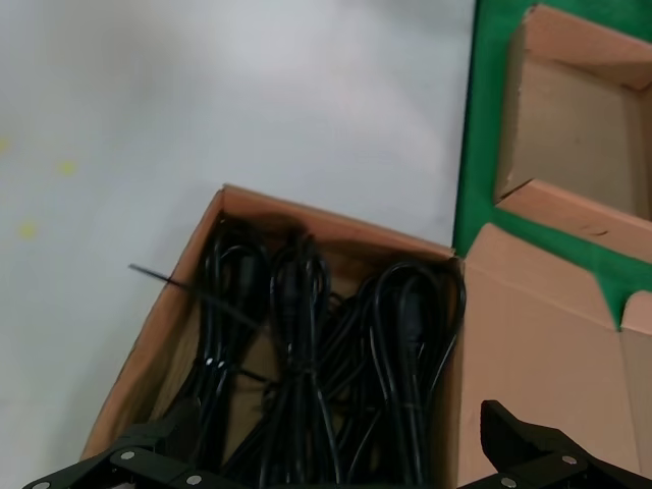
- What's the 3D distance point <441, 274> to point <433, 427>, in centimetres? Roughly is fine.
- 11 cm
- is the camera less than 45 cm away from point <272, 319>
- yep
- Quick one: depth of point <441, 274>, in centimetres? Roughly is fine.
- 30 cm
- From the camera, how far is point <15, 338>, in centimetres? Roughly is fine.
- 27 cm
